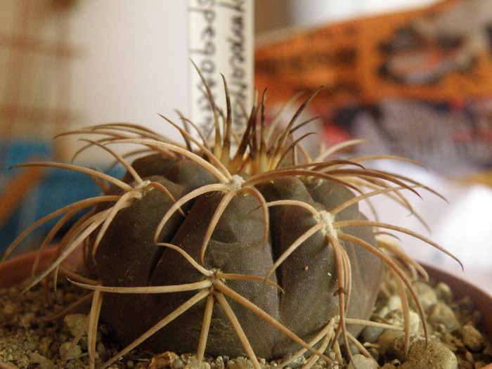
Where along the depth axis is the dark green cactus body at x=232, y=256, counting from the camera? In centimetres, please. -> Roughly 11.9 centimetres.
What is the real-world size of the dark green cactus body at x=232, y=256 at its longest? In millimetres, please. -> Roughly 50 millimetres.
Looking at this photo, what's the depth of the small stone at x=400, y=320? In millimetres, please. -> Roughly 148 millimetres.
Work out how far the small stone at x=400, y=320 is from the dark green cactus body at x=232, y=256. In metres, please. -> Roughly 0.048 metres.
